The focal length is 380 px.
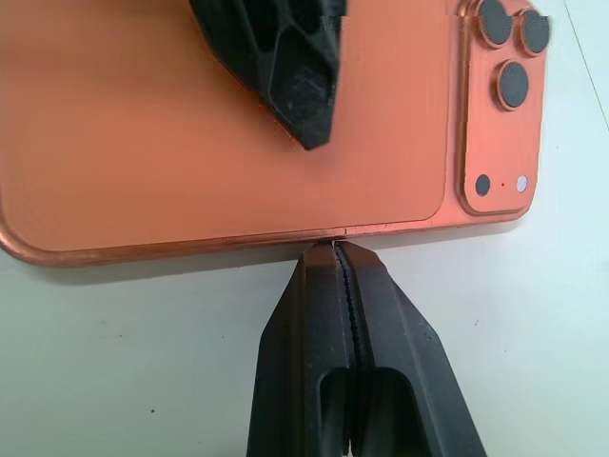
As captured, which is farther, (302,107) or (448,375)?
(302,107)

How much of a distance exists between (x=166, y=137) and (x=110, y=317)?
0.137ft

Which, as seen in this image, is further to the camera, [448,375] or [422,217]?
[422,217]

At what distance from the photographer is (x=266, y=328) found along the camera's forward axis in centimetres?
6.6

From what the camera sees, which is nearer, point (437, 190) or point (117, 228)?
point (117, 228)

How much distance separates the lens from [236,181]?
8.5cm

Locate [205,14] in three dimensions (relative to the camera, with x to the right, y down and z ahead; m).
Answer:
(-0.019, -0.042, 0.074)

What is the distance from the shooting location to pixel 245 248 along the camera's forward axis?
0.090 metres

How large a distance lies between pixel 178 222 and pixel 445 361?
5.9 centimetres

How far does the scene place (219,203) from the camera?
8.5 centimetres

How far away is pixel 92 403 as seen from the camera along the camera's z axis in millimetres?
78

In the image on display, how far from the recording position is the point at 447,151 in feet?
0.386

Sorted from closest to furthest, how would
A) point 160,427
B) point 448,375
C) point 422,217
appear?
1. point 448,375
2. point 160,427
3. point 422,217

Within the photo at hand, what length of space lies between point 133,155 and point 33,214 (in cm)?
2.2

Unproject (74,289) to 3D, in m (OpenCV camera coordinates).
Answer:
(-0.049, 0.013, 0.081)

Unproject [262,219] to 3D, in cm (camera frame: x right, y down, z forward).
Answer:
(-0.9, -0.2, 8.8)

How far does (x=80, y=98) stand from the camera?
2.77 inches

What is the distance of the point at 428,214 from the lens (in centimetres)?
11.5

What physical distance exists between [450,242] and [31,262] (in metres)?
0.126

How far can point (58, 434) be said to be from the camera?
75 millimetres

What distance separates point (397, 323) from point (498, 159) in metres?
0.089

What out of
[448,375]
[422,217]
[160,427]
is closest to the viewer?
[448,375]
